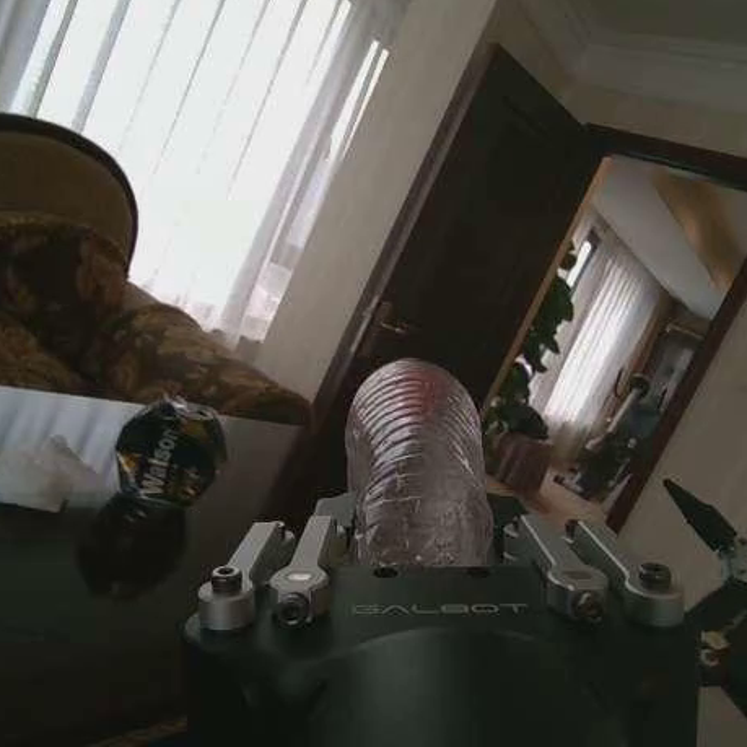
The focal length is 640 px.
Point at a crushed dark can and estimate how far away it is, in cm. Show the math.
Location: (171, 449)
Endpoints: (118, 438), (222, 464)
Size in the image = √((222 − 118)² + (464 − 438)²) = 107 px
Physical size ≈ 9.6 cm
Depth = focal length × physical size / size in the image = 640 × 9.6 / 107 = 57.4 cm
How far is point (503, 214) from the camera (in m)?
2.60
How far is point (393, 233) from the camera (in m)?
2.41
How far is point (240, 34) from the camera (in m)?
2.63
